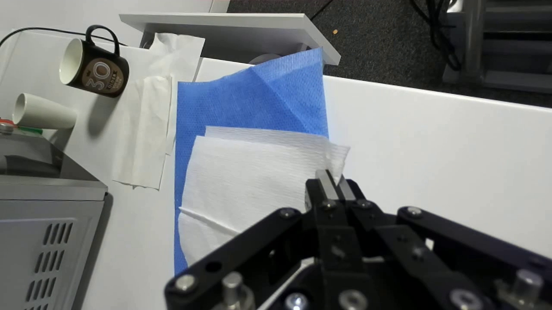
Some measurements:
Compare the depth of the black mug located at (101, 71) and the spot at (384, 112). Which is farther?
The black mug located at (101, 71) is further away.
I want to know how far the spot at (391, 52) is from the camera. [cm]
Depth: 119.7 centimeters.
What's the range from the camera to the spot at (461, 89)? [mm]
1039 millimeters.
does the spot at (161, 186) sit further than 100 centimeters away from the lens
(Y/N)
N.
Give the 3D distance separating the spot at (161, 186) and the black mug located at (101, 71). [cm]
~24.8 centimeters
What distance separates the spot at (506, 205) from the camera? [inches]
It's 9.2 inches away.
